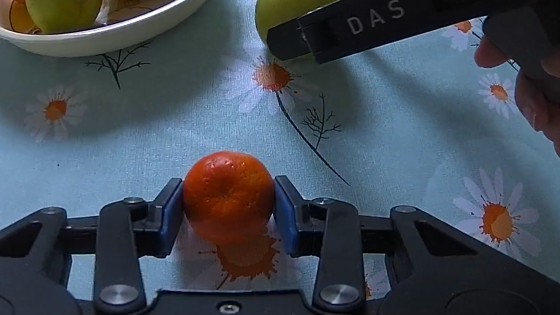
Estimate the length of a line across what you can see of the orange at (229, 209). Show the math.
Real size ~ 3.5 cm
Edges: (224, 151), (233, 243)
Apparent size = sqrt((233 - 224)**2 + (243 - 151)**2) = 92 px
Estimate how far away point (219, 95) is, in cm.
21.1
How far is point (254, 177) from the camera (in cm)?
13.3
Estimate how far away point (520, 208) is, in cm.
15.6
